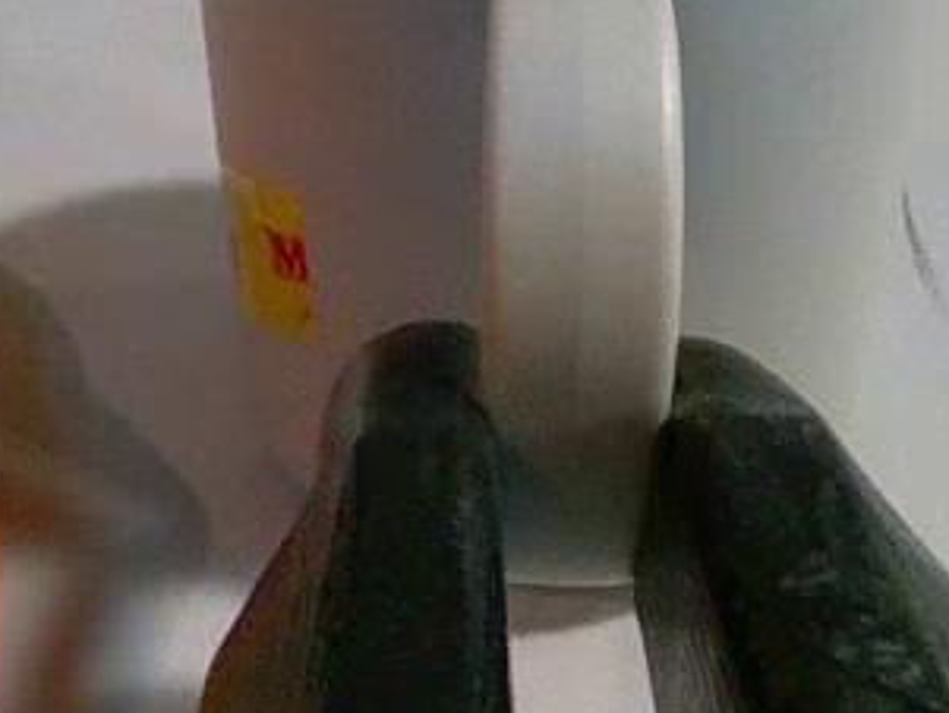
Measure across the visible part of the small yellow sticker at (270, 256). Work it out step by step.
Real span ≈ 1.8 cm
Edge pixels: (261, 180), (281, 334)
Span in the image = √((281 - 261)² + (334 - 180)²) = 155 px
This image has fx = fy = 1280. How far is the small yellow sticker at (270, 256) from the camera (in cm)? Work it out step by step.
Distance = focal length × real span / span in the image = 1280 × 1.8 / 155 = 14.9 cm
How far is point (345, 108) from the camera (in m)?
0.117
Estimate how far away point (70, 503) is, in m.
0.151
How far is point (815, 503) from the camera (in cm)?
7.1
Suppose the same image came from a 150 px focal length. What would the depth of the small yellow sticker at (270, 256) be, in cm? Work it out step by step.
Distance = focal length × real span / span in the image = 150 × 1.8 / 155 = 1.7 cm
